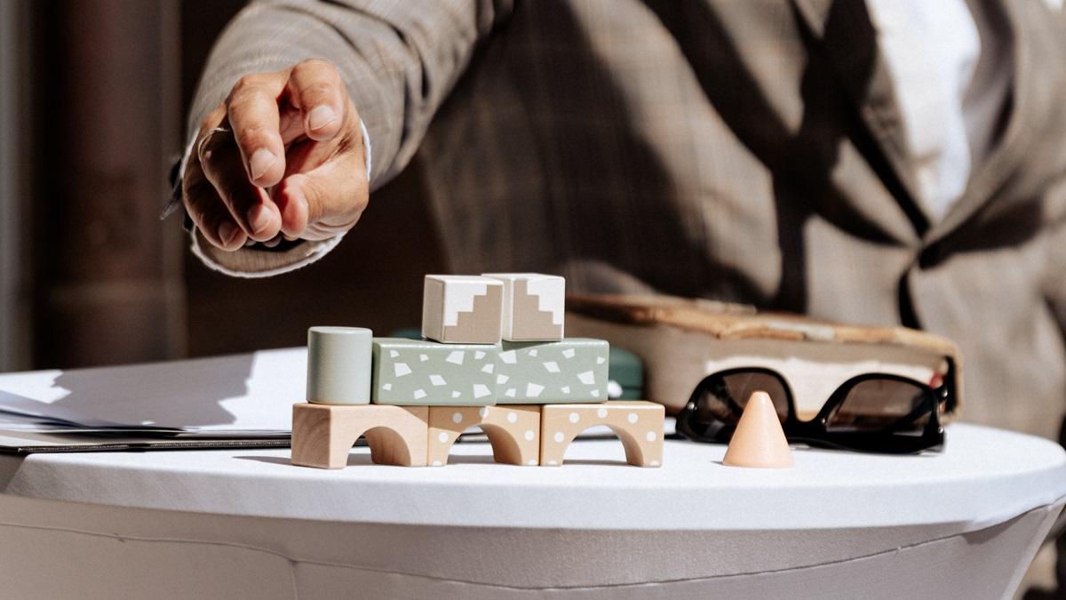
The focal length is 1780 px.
Measured in 3D, the distance from the sunglasses lens @ x=884, y=408 to the black sunglasses @ x=837, y=420 is 0.026 meters.
To grasp the white cube block with staircase pattern @ x=462, y=308, the gripper must open about 0.030 meters.
The span of the pink wooden cone @ x=759, y=438 from edge to edge is 0.026 meters.
Comparing how far the sunglasses lens @ x=884, y=408 and the wooden toy block @ x=352, y=423 are from the camera, the farther is the sunglasses lens.
Between the pink wooden cone @ x=759, y=438 and the white cube block with staircase pattern @ x=462, y=308, the distance is 0.157 meters.
